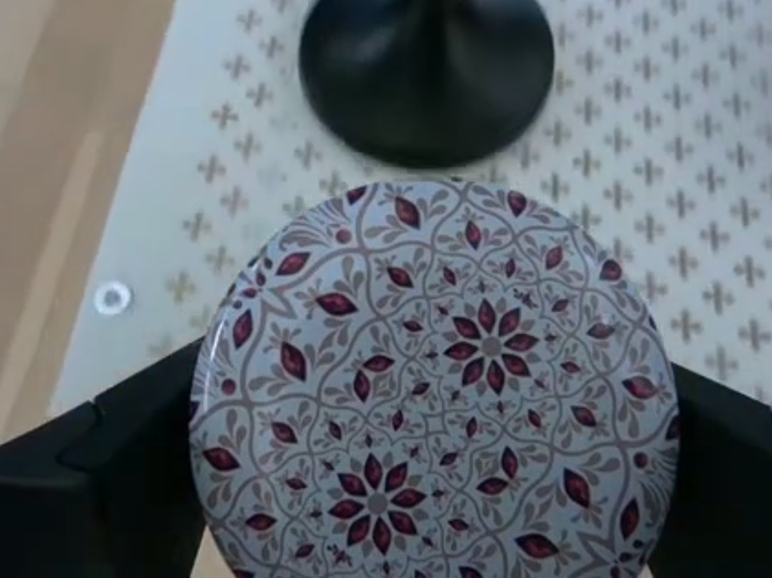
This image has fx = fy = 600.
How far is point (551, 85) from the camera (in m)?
0.159
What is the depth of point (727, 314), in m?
0.143
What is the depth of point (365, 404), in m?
0.071
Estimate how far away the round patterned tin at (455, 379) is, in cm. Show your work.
Real size ≈ 5.9 cm
Edge pixels: (195, 379), (672, 379)
Size in the image = 672 - 195 = 477 px
Depth = focal length × real size / size in the image = 600 × 5.9 / 477 = 7.4 cm
